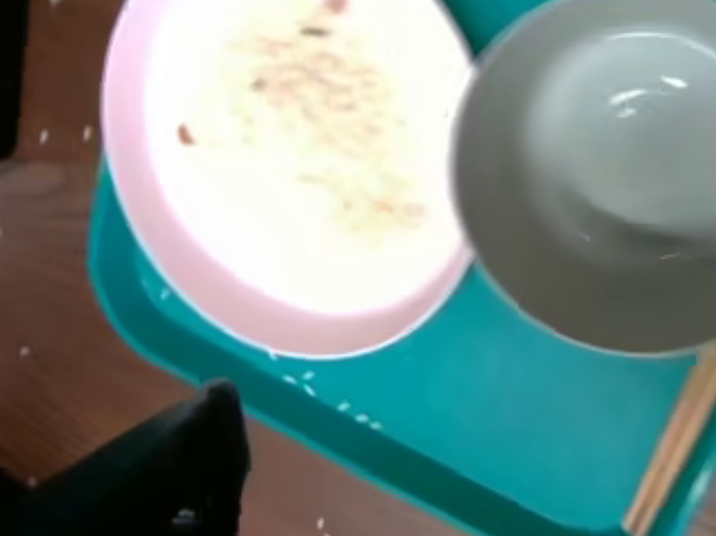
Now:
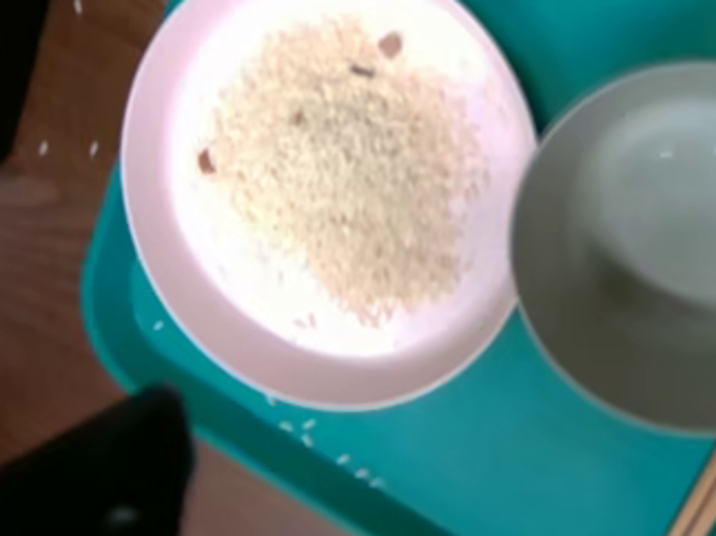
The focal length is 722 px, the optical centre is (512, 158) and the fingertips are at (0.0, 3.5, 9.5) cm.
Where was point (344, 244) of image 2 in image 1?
[316, 201]
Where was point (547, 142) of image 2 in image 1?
[475, 84]
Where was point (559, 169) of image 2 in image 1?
[500, 111]
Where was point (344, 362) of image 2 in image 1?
[329, 313]
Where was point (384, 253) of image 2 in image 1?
[353, 206]
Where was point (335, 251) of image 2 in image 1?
[308, 208]
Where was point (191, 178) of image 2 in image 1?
[172, 151]
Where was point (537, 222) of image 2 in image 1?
[482, 168]
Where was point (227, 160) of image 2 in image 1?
[201, 131]
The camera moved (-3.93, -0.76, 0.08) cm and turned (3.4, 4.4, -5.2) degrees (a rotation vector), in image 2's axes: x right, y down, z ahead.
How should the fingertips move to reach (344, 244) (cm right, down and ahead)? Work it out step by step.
Match in image 1: (316, 201)
Lens distortion: small
Without the rotation = (316, 201) rotated by (-3.4, -4.4, 5.2) degrees = (249, 225)
Shift in x = 249 - 344 = -95 px
Pixels from centre = 249 - 512 = -263 px
Depth = (focal length * move right - pixels from centre * move ahead) / shift = (722 * (-3.93) - (-263) * 0.08) / (-95) = (-2837.46 - (-21.04)) / (-95) = -2816.42 / (-95) = 29.6 cm
Right of the camera = (x - centre x) * depth / focal length = (344 - 512) * 29.6 / 722 = -6.9 cm
Down from the camera = (y - centre y) * depth / focal length = (244 - 158) * 29.6 / 722 = 3.5 cm
Offset = (right, down, depth) - fingertips = (-6.9, 3.5, 29.6) - (0.0, 3.5, 9.5) = (-6.9, 0.0, 20.1) cm
Between the fingers? no
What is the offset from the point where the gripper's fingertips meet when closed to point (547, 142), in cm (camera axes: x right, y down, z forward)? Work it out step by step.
Match in image 1: (475, 84)
Lens distortion: small
Without the rotation = (475, 84) rotated by (-3.4, -4.4, 5.2) degrees = (424, 121)
Shift in x = 424 - 547 = -123 px
Pixels from centre = 424 - 512 = -88 px
Depth = (focal length * move right - pixels from centre * move ahead) / shift = (722 * (-3.93) - (-88) * 0.08) / (-123) = (-2837.46 - (-7.04)) / (-123) = -2830.42 / (-123) = 23.0 cm
Right of the camera = (x - centre x) * depth / focal length = (547 - 512) * 23.0 / 722 = 1.1 cm
Down from the camera = (y - centre y) * depth / focal length = (142 - 158) * 23.0 / 722 = -0.5 cm
Offset = (right, down, depth) - fingertips = (1.1, -0.5, 23.0) - (0.0, 3.5, 9.5) = (1.1, -4.0, 13.5) cm
Between the fingers? no
